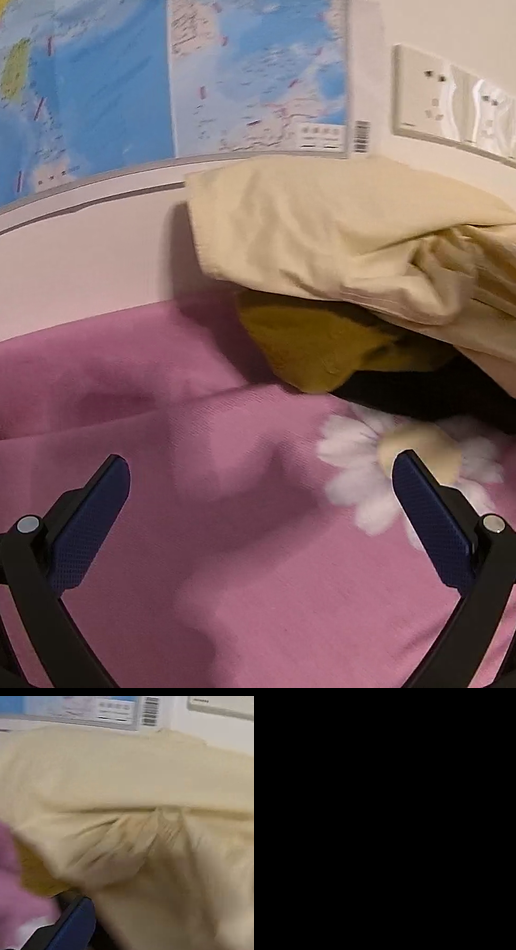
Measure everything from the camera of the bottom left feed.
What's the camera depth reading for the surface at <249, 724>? approx. 21.6 cm
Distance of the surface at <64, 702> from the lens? approx. 27.0 cm
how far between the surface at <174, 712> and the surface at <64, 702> approx. 11.3 cm
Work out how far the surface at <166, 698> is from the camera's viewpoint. approx. 24.1 cm
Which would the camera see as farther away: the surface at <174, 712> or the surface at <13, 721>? the surface at <13, 721>
